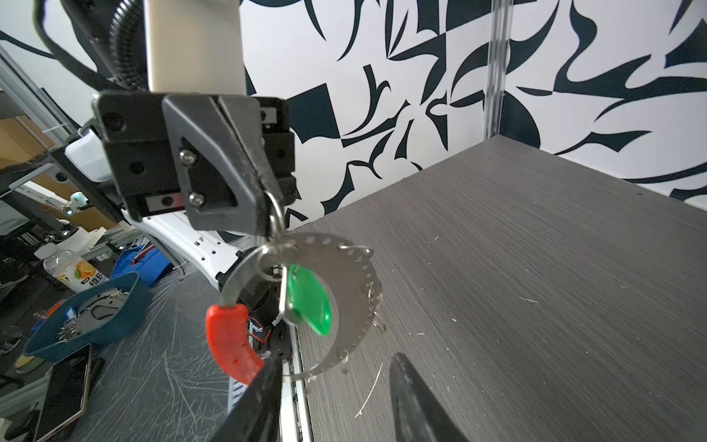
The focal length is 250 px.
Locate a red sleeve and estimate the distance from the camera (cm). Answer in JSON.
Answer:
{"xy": [229, 341], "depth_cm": 9.8}

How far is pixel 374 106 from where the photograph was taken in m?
0.672

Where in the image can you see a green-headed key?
(309, 302)

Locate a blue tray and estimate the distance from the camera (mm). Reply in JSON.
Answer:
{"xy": [87, 318], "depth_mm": 623}

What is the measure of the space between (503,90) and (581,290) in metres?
0.578

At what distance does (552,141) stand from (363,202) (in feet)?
1.658

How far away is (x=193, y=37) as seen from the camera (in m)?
0.130

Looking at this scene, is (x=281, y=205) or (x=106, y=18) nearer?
(x=281, y=205)

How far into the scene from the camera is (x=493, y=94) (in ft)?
2.380

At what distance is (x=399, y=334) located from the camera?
407mm

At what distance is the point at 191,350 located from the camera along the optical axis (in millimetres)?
503

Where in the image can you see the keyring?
[355,291]

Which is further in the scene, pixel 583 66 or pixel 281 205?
pixel 583 66

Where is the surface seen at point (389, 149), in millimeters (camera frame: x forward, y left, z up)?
(751, -157, 211)

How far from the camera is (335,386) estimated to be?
379 mm

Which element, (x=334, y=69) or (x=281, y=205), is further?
(x=334, y=69)

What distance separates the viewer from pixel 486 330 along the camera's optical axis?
0.374 meters

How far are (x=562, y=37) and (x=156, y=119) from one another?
784mm

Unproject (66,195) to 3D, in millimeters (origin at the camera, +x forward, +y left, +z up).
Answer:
(913, 999, 100)

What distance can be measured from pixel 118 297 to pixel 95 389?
214mm

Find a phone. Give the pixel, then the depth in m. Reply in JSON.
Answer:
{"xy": [64, 386], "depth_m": 0.494}

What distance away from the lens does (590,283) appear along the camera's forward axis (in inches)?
14.89
